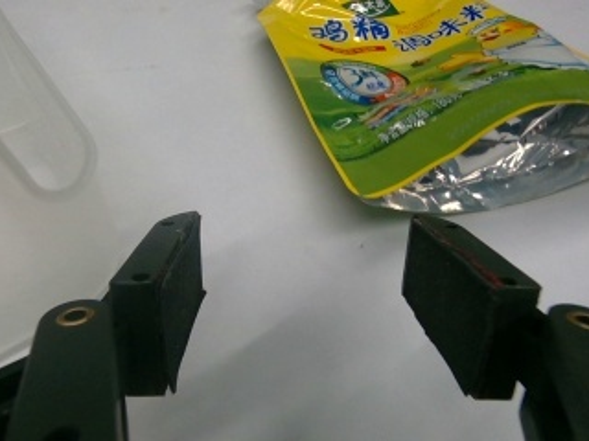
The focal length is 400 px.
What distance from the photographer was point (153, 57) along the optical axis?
22.3 cm

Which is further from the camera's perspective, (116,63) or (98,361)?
(116,63)

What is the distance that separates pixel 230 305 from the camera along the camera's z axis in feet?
0.430

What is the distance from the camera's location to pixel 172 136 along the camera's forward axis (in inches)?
7.15

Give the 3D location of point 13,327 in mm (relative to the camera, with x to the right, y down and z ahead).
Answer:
(-89, 34, 120)

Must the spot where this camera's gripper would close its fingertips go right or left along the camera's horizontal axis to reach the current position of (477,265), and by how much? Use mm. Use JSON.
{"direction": "right", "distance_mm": 33}

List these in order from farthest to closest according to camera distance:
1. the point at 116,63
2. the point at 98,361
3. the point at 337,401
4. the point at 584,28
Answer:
the point at 584,28 > the point at 116,63 > the point at 337,401 > the point at 98,361

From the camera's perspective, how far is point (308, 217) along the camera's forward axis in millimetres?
156

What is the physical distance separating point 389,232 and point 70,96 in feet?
0.561

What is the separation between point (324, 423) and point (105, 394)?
3.07 inches

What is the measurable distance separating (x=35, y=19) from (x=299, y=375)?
27.6 centimetres

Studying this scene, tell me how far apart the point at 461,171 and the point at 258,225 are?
3.34 inches

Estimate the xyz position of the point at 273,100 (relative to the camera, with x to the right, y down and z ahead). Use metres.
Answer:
(-0.011, -0.061, 0.202)

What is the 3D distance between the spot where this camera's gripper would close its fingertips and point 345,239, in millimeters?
41

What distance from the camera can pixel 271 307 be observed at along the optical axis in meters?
0.131

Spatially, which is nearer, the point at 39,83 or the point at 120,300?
the point at 120,300

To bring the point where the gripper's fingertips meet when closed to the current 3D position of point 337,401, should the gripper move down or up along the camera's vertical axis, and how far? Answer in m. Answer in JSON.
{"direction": "down", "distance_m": 0.044}

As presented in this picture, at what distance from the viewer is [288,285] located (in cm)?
13.7

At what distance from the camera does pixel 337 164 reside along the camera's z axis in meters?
0.148

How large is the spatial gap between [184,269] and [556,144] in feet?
0.509

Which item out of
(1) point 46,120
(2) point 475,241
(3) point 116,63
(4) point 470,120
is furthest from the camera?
(3) point 116,63

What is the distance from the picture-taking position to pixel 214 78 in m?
0.212

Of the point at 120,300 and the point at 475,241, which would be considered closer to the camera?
the point at 120,300

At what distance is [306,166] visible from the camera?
174 mm

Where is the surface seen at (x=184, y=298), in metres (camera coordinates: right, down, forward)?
(-0.024, 0.017, 0.085)

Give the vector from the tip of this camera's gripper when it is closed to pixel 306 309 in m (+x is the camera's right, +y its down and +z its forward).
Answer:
(0.003, 0.022, 0.018)

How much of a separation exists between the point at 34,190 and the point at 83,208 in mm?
26
